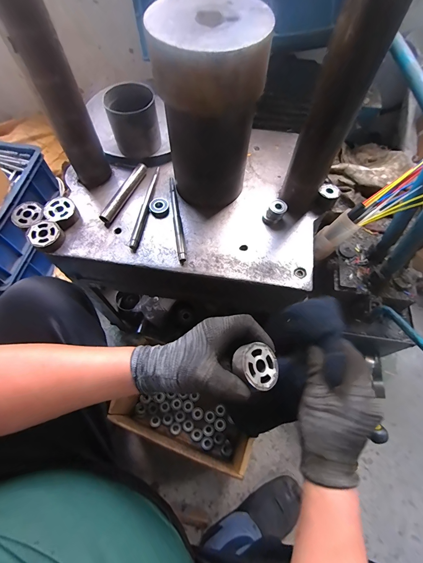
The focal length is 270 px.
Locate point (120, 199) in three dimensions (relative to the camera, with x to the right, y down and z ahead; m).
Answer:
(-0.164, -0.148, 0.497)

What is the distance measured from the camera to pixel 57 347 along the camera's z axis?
0.338 metres

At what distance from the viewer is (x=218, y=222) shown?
0.494m

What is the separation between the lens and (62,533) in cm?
25.8

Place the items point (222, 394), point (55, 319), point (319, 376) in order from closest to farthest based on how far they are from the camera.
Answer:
point (222, 394), point (319, 376), point (55, 319)

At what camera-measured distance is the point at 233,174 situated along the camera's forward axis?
1.499ft

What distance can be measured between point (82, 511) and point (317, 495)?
0.242 meters

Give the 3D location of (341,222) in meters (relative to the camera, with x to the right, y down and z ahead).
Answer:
(0.240, -0.110, 0.509)

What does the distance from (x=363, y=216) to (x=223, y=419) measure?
573 mm

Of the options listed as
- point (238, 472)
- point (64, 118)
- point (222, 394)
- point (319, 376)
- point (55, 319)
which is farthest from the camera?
point (238, 472)

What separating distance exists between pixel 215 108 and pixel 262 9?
120mm

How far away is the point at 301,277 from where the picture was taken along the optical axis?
0.454 meters

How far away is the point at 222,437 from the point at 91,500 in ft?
1.478

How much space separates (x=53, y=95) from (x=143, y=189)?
191 millimetres

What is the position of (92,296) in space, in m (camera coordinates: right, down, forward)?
(-0.266, 0.033, 0.613)

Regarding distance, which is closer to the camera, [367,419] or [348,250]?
[367,419]

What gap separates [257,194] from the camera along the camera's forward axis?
0.522 meters

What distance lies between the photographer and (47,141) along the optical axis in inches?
37.64

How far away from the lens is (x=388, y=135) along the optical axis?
2.829ft

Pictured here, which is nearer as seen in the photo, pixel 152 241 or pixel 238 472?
pixel 152 241

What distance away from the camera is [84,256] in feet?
1.517

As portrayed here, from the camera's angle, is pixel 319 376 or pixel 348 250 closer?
pixel 319 376

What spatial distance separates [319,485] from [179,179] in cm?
48.8
